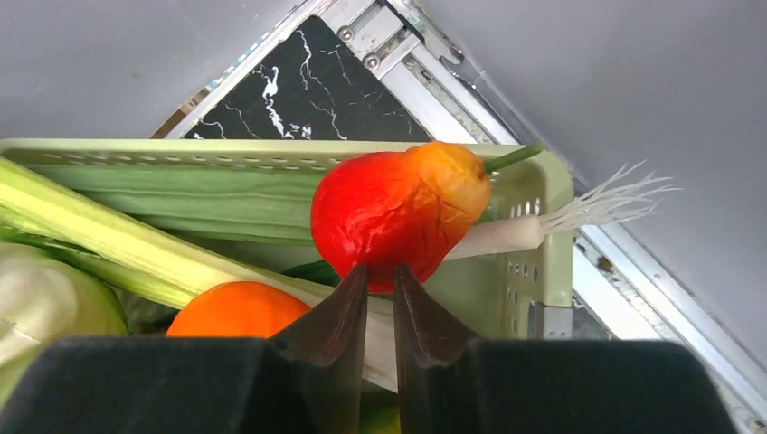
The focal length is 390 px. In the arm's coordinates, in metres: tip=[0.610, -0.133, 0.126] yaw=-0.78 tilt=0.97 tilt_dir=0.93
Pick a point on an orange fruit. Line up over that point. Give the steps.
Orange fruit: pixel (243, 309)
Going straight down, the gripper lands at: (409, 264)
Gap right in the image: about -0.053 m
Gap up in the image: about -0.015 m
Image right, in the arm's axes = (cos(yaw), sin(yaw)) = (cos(-0.78), sin(-0.78)) = (0.711, -0.703)
Image up, in the arm's axes = (-sin(yaw), cos(yaw)) = (0.703, 0.711)
Move = gap right * image right + gap up * image up = -0.053 * (0.711, -0.703) + (-0.015) * (0.703, 0.711) = (-0.048, 0.027) m
Goal = tip + move = (0.610, -0.133) + (-0.048, 0.027) = (0.562, -0.106) m
Length of the move = sqrt((-0.048)^2 + 0.027^2) = 0.055 m
Lined up already (within 0.02 m)? 0.055 >= 0.02, so no
